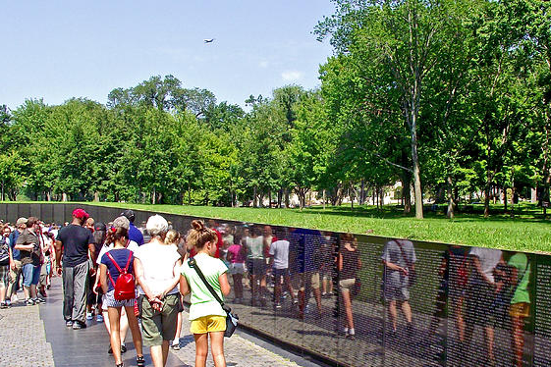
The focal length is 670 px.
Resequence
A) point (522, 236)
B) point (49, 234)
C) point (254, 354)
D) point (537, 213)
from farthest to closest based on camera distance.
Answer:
point (537, 213) > point (49, 234) > point (254, 354) > point (522, 236)

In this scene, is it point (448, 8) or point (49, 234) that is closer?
point (49, 234)

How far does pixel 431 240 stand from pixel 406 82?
39496 mm

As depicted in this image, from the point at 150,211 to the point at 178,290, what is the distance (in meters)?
17.8

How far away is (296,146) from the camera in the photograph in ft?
234

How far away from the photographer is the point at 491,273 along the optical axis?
21.0 feet

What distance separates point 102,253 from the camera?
1008 cm

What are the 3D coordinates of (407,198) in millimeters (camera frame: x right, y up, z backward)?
(11540, -1331, -58470)

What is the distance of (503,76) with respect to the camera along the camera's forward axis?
46738 mm

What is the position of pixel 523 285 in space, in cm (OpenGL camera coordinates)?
(227, -93, -603)

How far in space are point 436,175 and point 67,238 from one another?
3768cm

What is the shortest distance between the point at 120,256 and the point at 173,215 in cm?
1153

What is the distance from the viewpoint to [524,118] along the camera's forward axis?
4567 centimetres

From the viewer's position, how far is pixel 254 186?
80009mm

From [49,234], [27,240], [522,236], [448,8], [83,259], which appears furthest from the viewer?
[448,8]

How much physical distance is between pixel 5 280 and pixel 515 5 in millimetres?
31901

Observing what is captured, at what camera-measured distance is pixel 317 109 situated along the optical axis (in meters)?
64.5

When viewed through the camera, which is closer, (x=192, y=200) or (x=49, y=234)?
(x=49, y=234)

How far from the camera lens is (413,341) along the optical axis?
7543 mm

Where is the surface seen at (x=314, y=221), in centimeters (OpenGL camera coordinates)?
(74, -71, -1263)

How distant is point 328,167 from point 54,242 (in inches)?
1533

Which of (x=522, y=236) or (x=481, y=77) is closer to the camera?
(x=522, y=236)

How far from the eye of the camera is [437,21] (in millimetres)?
42451
